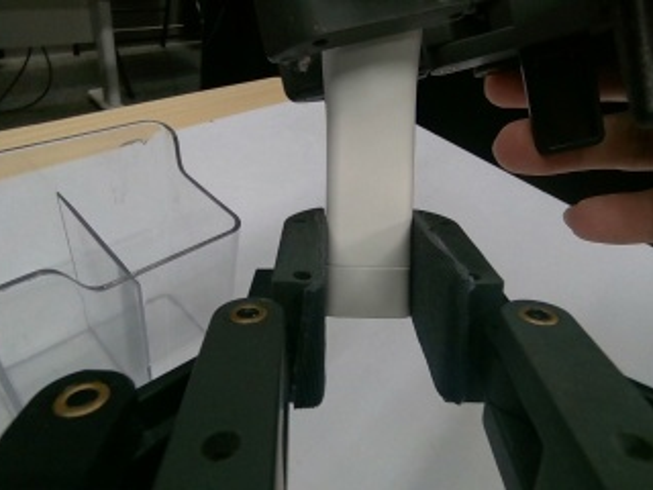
**From this vantage point, how far off is the spot at (449, 160)?**
43.2 cm

**How far is the spot at (94, 176) away from the spot at (449, 160)?**
33.7 cm

**Report the depth value at the spot at (370, 264).**
10.0 cm

**Does the spot at (486, 321) appear deeper in the image than the spot at (343, 460)?**
no

**How much distance separates the camera from the spot at (535, 41)?**
12.7 cm

**Is the camera more than 18 cm away from the spot at (409, 337)?**
yes

